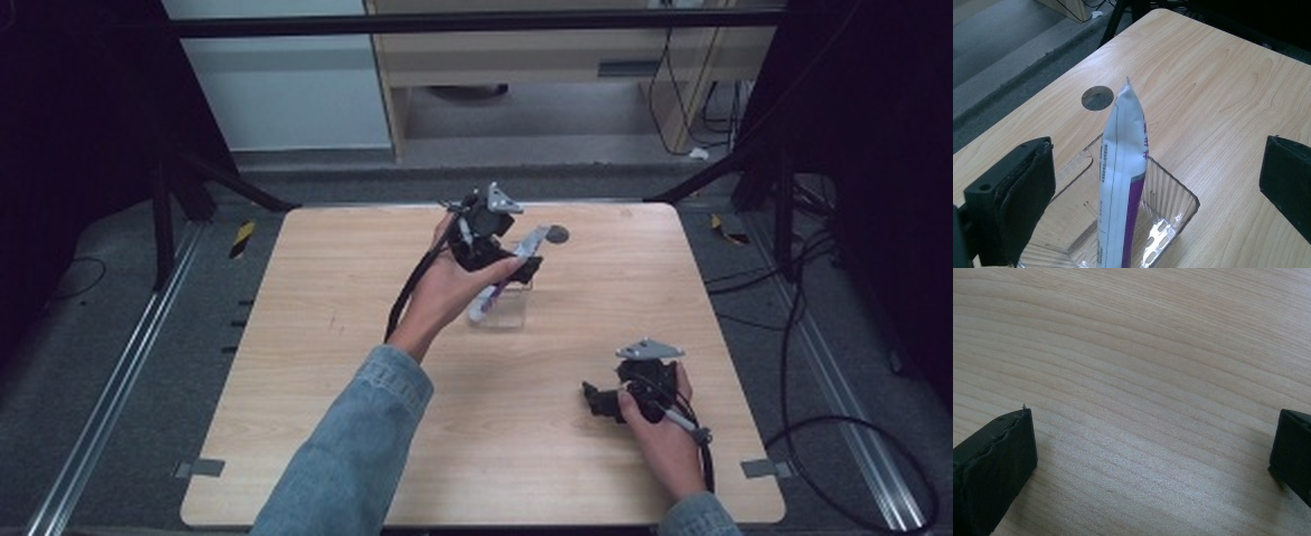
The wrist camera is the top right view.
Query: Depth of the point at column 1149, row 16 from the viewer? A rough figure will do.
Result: 0.47 metres
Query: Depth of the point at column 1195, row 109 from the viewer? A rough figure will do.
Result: 0.34 metres
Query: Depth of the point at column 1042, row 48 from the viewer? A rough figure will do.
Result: 1.41 metres
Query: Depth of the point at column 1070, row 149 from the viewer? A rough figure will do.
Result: 0.32 metres
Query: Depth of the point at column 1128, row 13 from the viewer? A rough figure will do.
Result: 1.60 metres
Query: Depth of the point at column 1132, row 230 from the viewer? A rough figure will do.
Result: 0.19 metres
